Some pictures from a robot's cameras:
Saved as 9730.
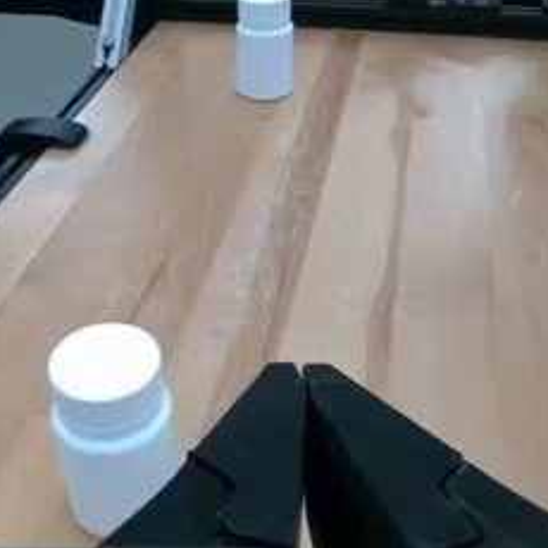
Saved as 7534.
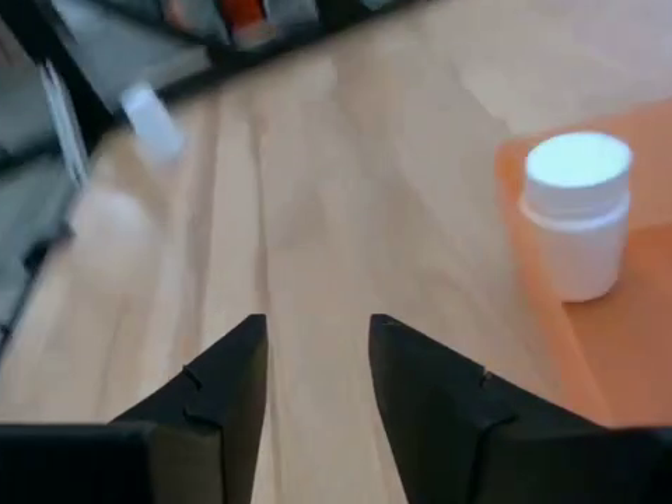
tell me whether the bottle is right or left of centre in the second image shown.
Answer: right
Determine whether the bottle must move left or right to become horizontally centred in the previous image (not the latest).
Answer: right
